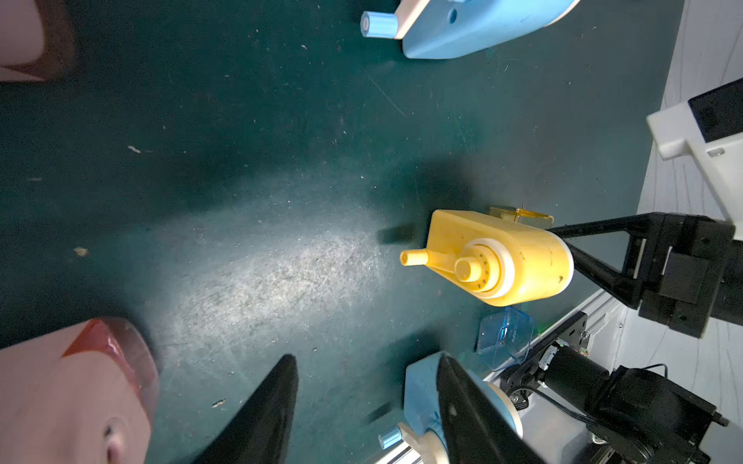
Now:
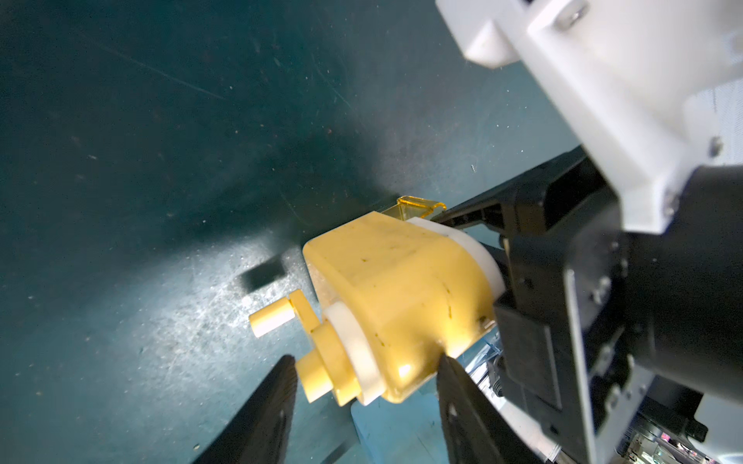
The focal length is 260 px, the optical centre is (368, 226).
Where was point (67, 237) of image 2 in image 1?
[316, 173]
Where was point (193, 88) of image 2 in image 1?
[396, 109]
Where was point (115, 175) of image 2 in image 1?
[348, 145]
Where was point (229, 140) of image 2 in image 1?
[402, 142]
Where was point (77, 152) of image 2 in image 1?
[340, 128]
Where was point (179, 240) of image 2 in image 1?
[360, 194]
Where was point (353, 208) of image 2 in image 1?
[449, 208]
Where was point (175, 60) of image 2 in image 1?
[394, 92]
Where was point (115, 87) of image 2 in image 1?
[366, 99]
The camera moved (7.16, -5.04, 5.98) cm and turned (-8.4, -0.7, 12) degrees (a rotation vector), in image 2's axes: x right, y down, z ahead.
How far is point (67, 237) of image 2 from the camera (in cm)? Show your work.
In image 1: (316, 173)
Lens distortion: small
With the camera's turn undone = (316, 173) rotated by (8.4, 0.7, -12) degrees = (303, 145)
Shift in x = 303 − 67 = 236 px
Pixels from centre = 303 − 368 = -65 px
Depth = (focal length × move right − pixels from centre × move ahead) / shift = (260 × 7.16 − (-65) × 5.98) / 236 = (1861.6 − (-388.7)) / 236 = 2250.3 / 236 = 9.5 cm
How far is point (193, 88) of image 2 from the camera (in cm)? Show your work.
In image 1: (396, 109)
Lens distortion: small, but non-square pixels can throw off triangulation
Depth ≈ 10.2 cm
